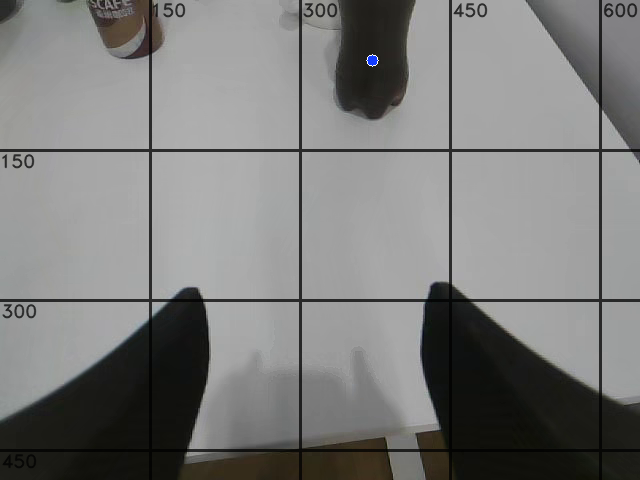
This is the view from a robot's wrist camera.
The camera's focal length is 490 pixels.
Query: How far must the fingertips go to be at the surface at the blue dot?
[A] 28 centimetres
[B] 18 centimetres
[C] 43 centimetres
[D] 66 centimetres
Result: A
